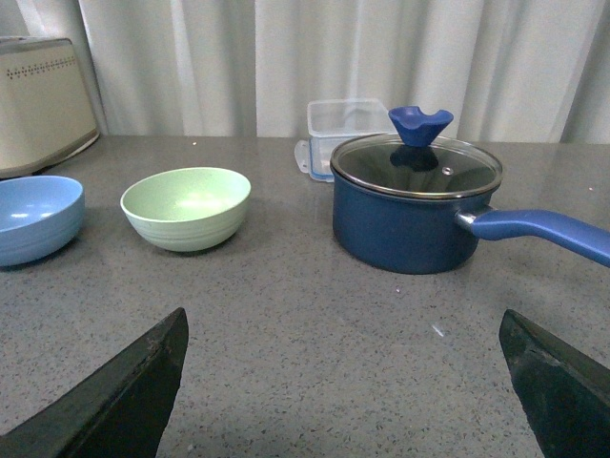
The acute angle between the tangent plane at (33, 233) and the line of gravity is 16 degrees.
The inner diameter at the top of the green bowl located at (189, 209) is 5.0 inches.
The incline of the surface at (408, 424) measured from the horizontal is 0 degrees.
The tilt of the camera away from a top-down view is 59 degrees.
